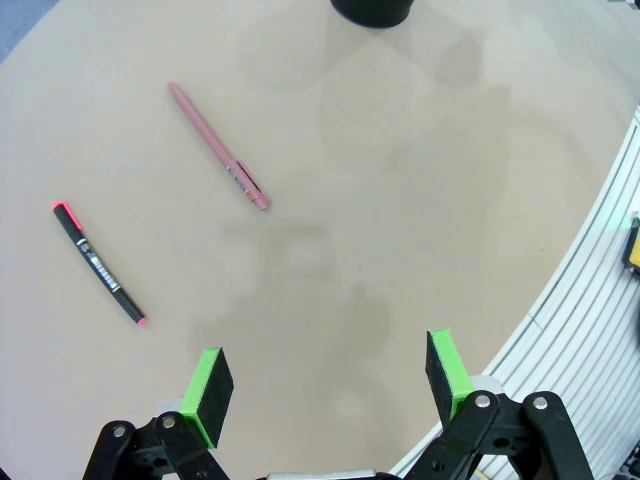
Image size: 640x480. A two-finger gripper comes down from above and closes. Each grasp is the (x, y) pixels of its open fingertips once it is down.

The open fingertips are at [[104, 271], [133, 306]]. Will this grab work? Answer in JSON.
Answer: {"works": false, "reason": "too_narrow"}

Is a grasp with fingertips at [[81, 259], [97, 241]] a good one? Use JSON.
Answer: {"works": true}

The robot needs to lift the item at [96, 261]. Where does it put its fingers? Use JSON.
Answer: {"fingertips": [[86, 275], [109, 250]]}

